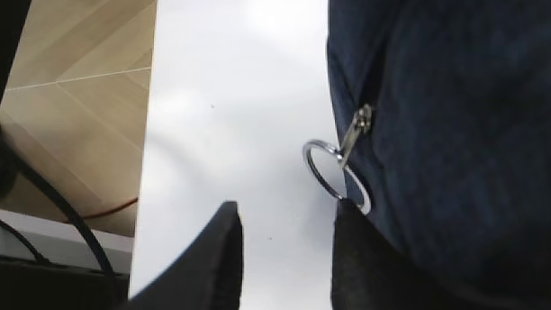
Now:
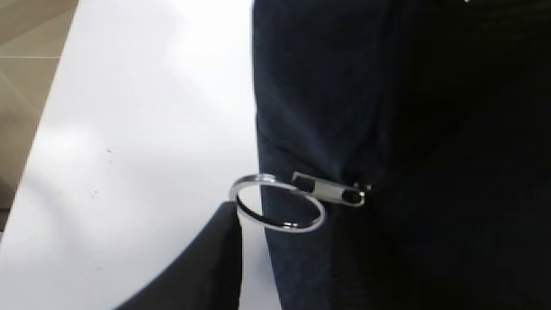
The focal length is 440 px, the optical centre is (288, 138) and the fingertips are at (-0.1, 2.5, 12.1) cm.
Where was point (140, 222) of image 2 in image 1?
[249, 159]
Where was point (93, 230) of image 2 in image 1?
[213, 170]
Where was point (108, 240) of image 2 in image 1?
[227, 176]
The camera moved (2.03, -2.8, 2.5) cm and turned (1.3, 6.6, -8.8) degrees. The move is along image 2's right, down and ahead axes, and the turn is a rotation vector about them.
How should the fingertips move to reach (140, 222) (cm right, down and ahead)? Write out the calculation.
Match in image 1: (249, 159)
Lens distortion: small
With the camera's turn undone = (249, 159) rotated by (-1.3, -6.6, 8.8) degrees = (194, 159)
Disparity in y = 159 - 222 = -63 px
Pixels from centre = 159 - 138 = 21 px
Depth = (focal length · move down - pixels from centre · move ahead) / disparity = (440 · (-2.8) - 21 · 2.5) / (-63) = (-1232 - 52.5) / (-63) = -1284.5 / (-63) = 20.4 cm
Right of the camera = (x - centre x) · depth / focal length = (140 - 288) · 20.4 / 440 = -6.9 cm
Down from the camera = (y - centre y) · depth / focal length = (222 - 138) · 20.4 / 440 = 3.9 cm
From the fingertips = (right, down, depth) - fingertips = (-6.9, 3.9, 20.4) - (-0.1, 2.5, 12.1) = (-6.8, 1.4, 8.3) cm
Would the fingertips close on that exact spot? no
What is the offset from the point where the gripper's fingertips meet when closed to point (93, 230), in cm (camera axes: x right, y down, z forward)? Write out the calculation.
Match in image 1: (213, 170)
Lens distortion: small
With the camera's turn undone = (213, 170) rotated by (-1.3, -6.6, 8.8) degrees = (155, 165)
Disparity in y = 165 - 230 = -65 px
Pixels from centre = 165 - 138 = 27 px
Depth = (focal length · move down - pixels from centre · move ahead) / disparity = (440 · (-2.8) - 27 · 2.5) / (-65) = (-1232 - 67.5) / (-65) = -1299.5 / (-65) = 20.0 cm
Right of the camera = (x - centre x) · depth / focal length = (93 - 288) · 20.0 / 440 = -8.9 cm
Down from the camera = (y - centre y) · depth / focal length = (230 - 138) · 20.0 / 440 = 4.2 cm
From the fingertips = (right, down, depth) - fingertips = (-8.9, 4.2, 20.0) - (-0.1, 2.5, 12.1) = (-8.8, 1.7, 7.9) cm
Would the fingertips close on that exact spot? no
